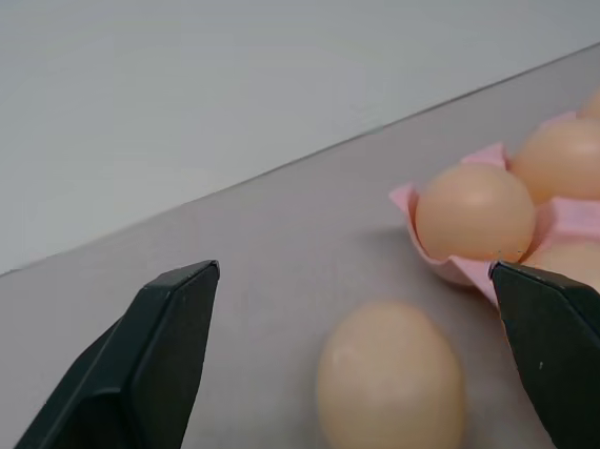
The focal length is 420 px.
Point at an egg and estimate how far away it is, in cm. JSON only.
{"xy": [392, 389], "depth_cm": 9.4}
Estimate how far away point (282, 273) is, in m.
0.161
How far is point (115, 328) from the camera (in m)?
0.068
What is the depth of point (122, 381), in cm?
5.9
